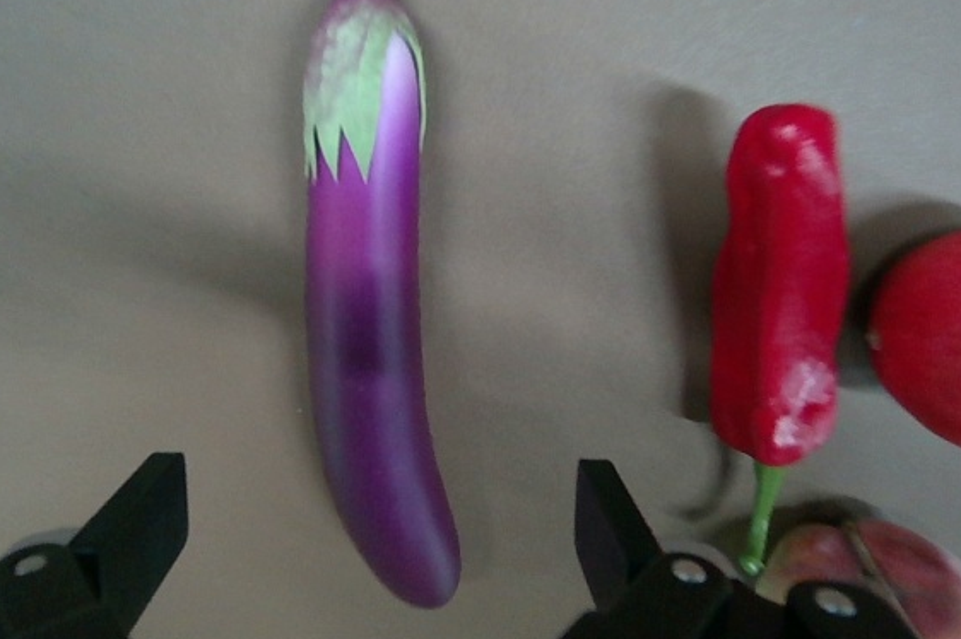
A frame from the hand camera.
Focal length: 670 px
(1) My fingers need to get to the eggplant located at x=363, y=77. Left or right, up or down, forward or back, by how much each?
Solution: Left 0.7cm, up 10.9cm and forward 3.6cm
